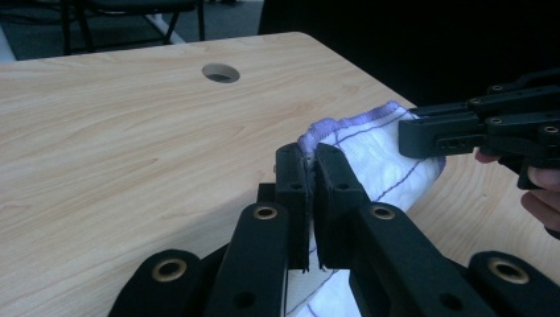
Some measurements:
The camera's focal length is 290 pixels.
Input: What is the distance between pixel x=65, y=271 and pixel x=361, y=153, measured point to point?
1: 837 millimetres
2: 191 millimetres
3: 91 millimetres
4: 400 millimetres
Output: 2: 191 millimetres
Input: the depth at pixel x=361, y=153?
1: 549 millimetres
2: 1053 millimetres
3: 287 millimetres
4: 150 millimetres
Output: 4: 150 millimetres
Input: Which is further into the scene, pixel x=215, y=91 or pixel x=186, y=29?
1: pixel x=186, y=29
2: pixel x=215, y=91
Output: 1: pixel x=186, y=29
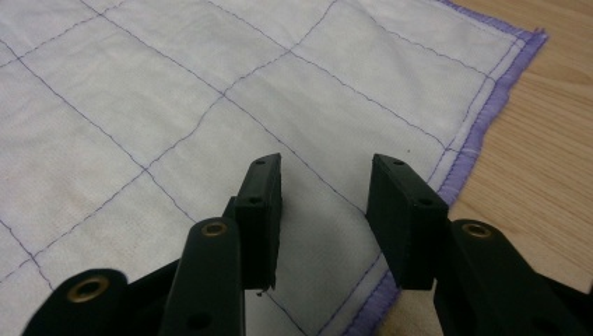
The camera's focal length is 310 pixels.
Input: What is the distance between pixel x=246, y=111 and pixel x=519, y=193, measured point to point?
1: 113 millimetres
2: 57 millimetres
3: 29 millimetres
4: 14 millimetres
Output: 1: 113 millimetres
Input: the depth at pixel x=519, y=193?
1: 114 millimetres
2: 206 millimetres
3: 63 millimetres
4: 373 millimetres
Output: 1: 114 millimetres
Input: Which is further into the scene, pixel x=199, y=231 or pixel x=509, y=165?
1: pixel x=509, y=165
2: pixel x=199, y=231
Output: 1: pixel x=509, y=165
